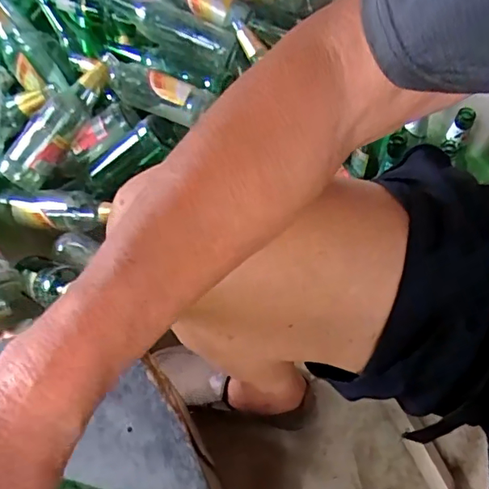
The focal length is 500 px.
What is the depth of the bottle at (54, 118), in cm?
83.9
